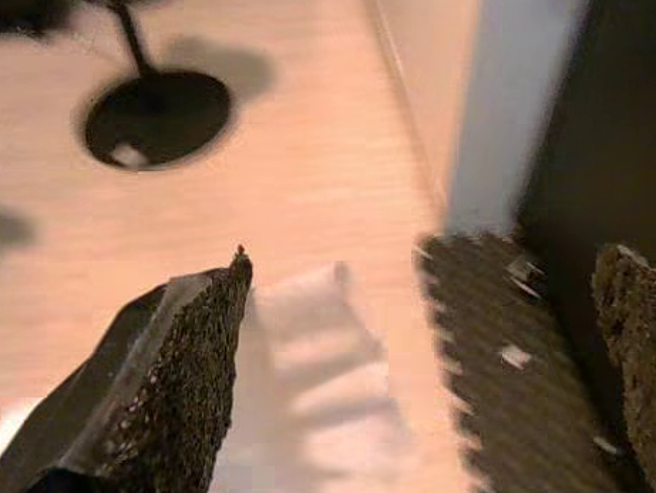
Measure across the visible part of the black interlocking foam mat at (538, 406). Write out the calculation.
Physical size ≈ 19.9 cm
Edges: (460, 446), (582, 385)
Size in the image = sqrt((582 - 460)^2 + (446 - 385)^2) = 136 px
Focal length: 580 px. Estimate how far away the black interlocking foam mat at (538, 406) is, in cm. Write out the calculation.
Distance from the camera = focal length * physical size / size in the image = 580 * 19.9 / 136 = 84.9 cm
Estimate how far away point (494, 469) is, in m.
0.775
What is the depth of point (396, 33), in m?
1.167
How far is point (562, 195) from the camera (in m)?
0.828
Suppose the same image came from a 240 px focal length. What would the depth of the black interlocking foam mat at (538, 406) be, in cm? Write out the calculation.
Distance from the camera = focal length * physical size / size in the image = 240 * 19.9 / 136 = 35.1 cm
